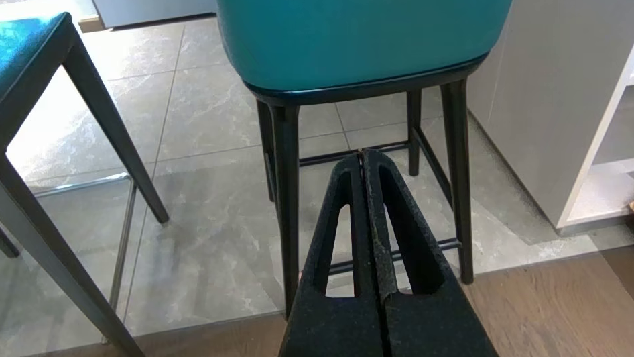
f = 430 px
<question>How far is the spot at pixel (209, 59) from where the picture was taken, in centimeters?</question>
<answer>Around 174.7 cm</answer>
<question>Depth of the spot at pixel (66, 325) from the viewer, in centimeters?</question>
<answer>Around 94.3 cm</answer>
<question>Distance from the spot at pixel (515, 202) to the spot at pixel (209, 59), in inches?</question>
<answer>Around 50.0 in</answer>
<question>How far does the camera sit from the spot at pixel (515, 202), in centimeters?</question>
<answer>Around 105.8 cm</answer>
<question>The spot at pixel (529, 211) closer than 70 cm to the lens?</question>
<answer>No</answer>
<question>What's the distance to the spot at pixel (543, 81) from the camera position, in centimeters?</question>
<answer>Around 84.4 cm</answer>
